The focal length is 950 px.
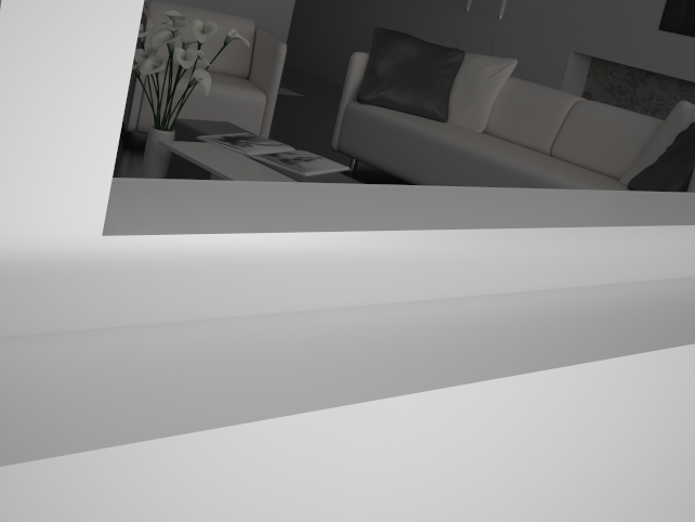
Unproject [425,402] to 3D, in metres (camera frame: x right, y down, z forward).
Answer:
(0.11, 0.20, 1.37)

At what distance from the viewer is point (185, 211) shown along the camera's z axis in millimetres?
646

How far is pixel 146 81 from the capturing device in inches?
190

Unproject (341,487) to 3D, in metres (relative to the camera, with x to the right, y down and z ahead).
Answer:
(-0.01, 0.30, 1.32)

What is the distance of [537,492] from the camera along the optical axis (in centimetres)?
166

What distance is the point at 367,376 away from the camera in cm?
61

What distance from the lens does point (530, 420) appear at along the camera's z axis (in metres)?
1.57

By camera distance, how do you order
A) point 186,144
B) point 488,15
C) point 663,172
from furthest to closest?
point 488,15, point 663,172, point 186,144

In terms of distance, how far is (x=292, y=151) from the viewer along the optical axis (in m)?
3.98

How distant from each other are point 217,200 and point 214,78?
458cm

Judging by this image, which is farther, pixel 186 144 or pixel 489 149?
pixel 489 149

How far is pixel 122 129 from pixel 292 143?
113 centimetres

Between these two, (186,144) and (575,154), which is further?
(575,154)

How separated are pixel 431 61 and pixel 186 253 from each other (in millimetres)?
5067

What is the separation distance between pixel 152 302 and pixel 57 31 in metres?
0.19

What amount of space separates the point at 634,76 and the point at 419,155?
2843 millimetres

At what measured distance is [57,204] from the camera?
534mm

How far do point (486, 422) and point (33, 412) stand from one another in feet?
3.57

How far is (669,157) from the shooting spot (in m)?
4.46

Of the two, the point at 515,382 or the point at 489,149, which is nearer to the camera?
the point at 515,382

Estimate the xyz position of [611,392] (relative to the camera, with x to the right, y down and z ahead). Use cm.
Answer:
(46, 23, 171)

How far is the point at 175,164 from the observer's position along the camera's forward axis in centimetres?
415

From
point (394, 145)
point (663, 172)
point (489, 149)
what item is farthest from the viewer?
point (394, 145)
